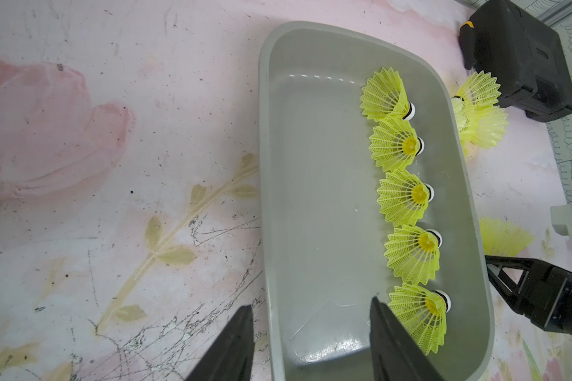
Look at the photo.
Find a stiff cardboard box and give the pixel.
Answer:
I don't see any stiff cardboard box in this image.
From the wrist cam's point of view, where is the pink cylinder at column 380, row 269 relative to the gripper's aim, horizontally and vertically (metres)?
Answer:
I don't see the pink cylinder anywhere in the frame.
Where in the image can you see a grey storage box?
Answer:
column 262, row 160
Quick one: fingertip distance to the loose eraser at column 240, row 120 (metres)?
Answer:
This image doesn't seem to have a loose eraser in it.
